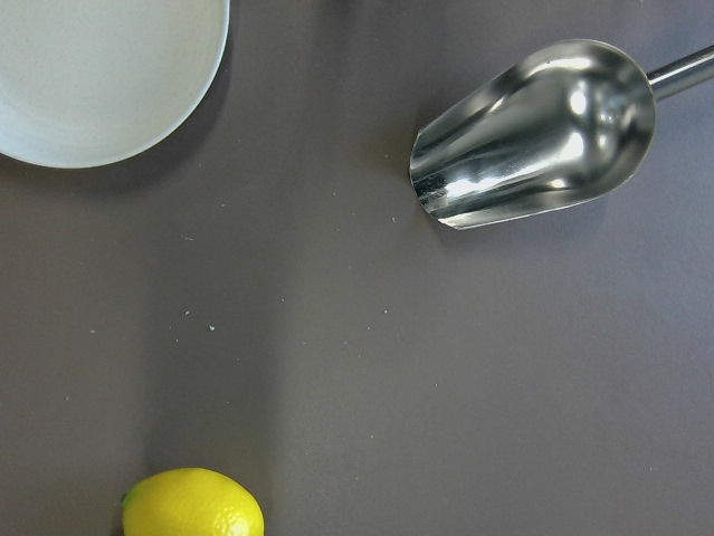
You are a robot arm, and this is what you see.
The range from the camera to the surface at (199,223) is 0.35 meters.
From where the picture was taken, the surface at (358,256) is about 0.35 meters away.
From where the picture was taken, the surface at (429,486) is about 0.36 meters away.
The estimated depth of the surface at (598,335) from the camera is 0.36 meters.
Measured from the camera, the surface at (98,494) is 0.35 meters away.
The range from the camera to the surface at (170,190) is 0.35 meters.
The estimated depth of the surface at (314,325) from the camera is 0.35 meters.
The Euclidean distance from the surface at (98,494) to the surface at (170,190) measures 0.21 meters.
